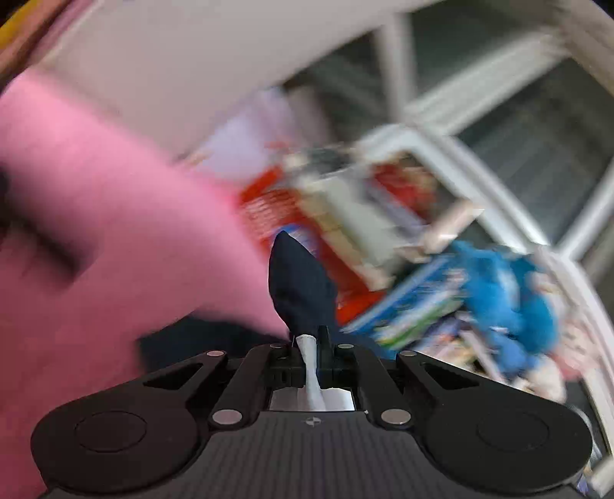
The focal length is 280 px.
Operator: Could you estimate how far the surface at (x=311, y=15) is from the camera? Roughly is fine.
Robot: 36 centimetres.
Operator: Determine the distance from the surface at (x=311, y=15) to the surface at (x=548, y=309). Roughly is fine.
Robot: Estimated: 72 centimetres.
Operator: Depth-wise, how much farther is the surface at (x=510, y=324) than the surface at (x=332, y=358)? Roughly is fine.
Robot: The gap is 39 centimetres.
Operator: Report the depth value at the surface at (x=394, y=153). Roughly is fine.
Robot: It's 81 centimetres away.
